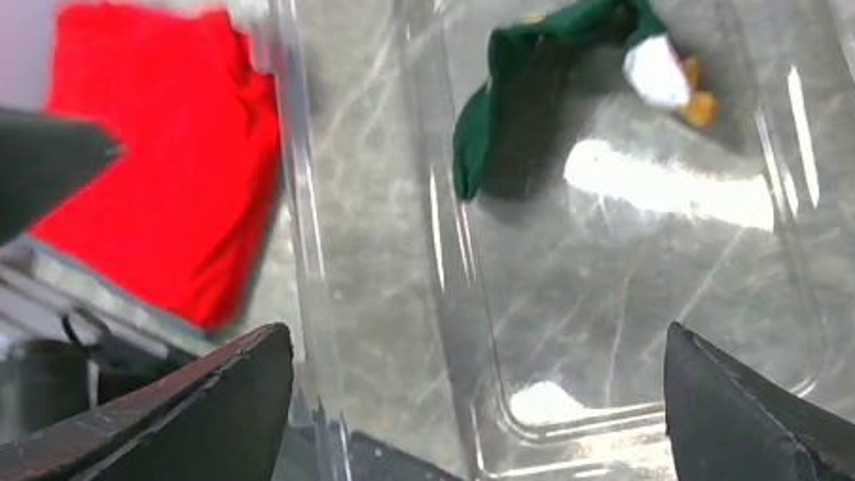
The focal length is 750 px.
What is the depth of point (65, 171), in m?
0.245
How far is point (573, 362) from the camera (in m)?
0.427
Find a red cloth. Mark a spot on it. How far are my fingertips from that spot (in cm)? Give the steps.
Where the fingertips would meet: at (473, 346), depth ≈ 14.9 cm
Red cloth: at (171, 224), depth ≈ 55.4 cm
Forward = object depth - fingertip depth = 55.4 - 14.9 = 40.5 cm
Right of the fingertips ≈ -24.0 cm
Down from the fingertips ≈ -4.0 cm
Distance = √(forward² + right² + down²) = √(40.5² + (-24.0)² + (-4.0)²) = 47.2 cm
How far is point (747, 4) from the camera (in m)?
0.405
